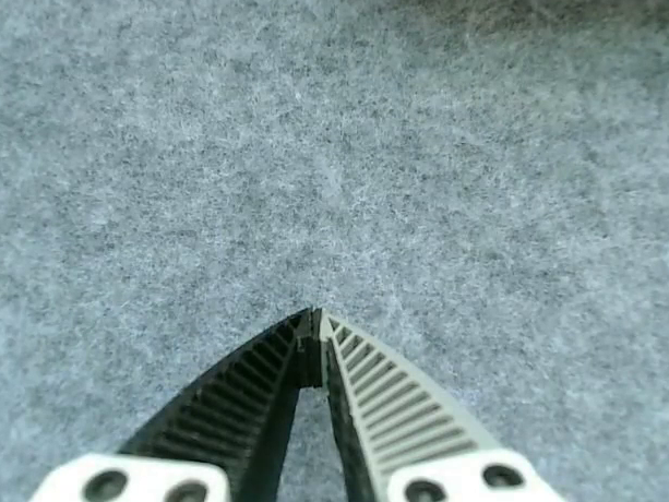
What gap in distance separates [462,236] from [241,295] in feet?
0.188

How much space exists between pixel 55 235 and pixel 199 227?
37mm

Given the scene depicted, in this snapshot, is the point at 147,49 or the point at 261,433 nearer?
the point at 261,433

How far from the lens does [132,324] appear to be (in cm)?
12.5

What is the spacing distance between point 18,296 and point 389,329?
3.74 inches

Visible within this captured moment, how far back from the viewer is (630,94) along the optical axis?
124 mm

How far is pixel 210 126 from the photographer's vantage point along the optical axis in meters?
0.126

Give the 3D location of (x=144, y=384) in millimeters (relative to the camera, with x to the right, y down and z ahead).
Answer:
(-48, 34, 125)

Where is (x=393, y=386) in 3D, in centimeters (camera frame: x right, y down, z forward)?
(1.1, 2.7, 9.7)

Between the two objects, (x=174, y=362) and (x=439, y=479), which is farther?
(x=174, y=362)

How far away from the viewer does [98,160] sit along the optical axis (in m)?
0.127

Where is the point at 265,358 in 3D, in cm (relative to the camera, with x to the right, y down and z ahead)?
(-1.5, 2.3, 10.7)

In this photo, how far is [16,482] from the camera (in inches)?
4.91

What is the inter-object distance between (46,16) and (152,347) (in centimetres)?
9.1

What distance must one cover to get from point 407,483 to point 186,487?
0.104 ft

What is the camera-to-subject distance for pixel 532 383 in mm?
123

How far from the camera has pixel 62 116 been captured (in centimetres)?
12.8

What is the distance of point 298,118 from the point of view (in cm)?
12.6

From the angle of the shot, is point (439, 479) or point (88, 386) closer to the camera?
point (439, 479)

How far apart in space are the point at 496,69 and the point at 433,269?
2.08 inches

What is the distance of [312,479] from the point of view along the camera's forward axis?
122mm
